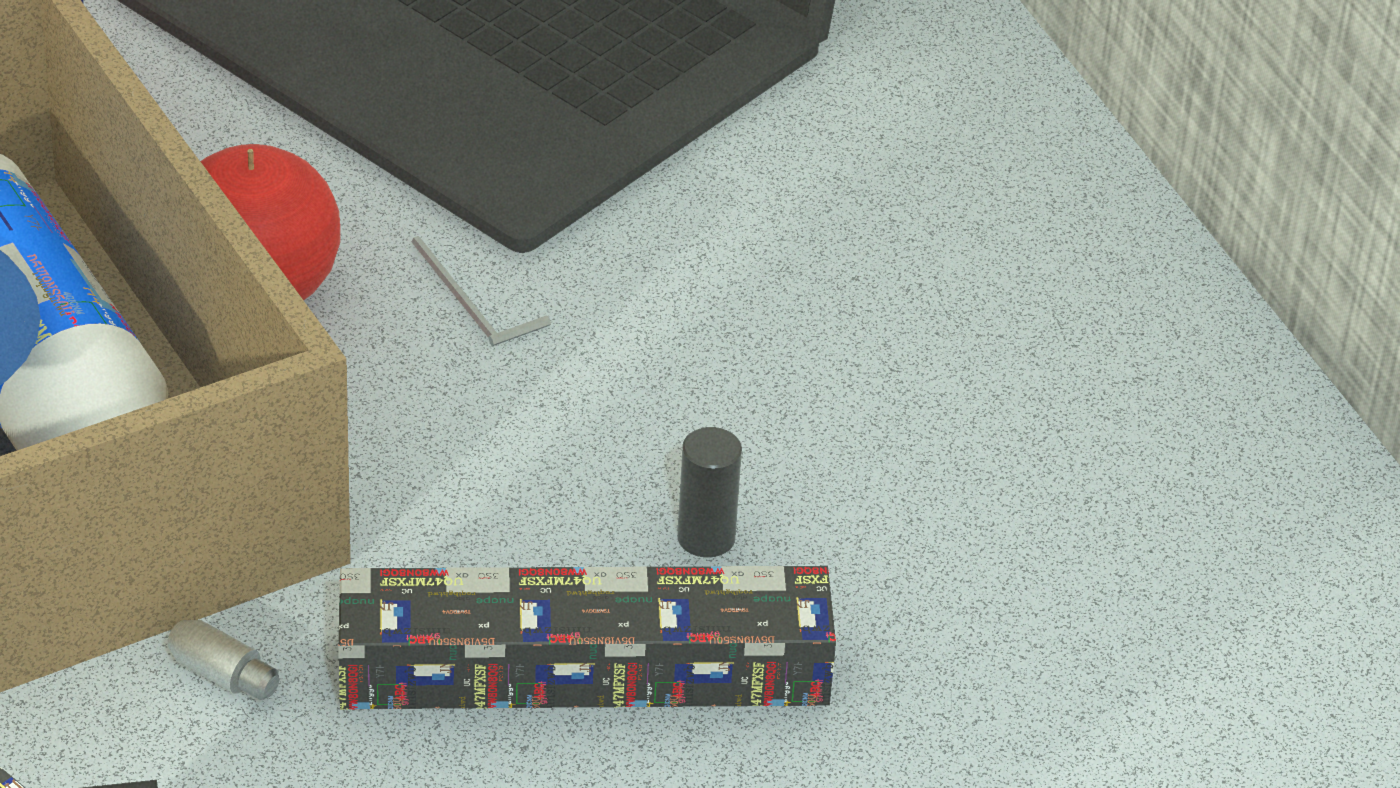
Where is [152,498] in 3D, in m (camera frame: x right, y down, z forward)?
(-0.224, 0.043, 1.649)

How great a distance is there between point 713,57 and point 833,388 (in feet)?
0.754

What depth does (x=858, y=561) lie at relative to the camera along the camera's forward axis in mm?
1753

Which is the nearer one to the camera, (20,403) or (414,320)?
(20,403)

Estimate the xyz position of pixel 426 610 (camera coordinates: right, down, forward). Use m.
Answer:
(-0.113, 0.089, 1.664)

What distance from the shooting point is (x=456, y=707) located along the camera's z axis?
1.678 m

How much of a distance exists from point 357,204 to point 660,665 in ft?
1.144

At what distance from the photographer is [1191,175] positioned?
1.926 m

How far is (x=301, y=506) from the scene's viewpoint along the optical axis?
169.9cm

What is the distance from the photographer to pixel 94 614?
5.493 ft

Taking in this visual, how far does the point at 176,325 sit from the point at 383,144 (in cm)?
16.7

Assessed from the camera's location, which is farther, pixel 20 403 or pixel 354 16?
pixel 354 16

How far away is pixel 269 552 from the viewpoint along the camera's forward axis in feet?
5.598

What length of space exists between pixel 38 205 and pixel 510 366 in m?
0.223

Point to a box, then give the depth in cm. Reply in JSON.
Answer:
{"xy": [585, 637], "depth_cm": 165.7}

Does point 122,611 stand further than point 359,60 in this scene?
No

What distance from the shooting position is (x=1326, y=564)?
5.789 ft

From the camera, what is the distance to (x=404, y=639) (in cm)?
165.2

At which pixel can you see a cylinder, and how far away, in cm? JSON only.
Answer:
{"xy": [709, 491], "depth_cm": 172.2}
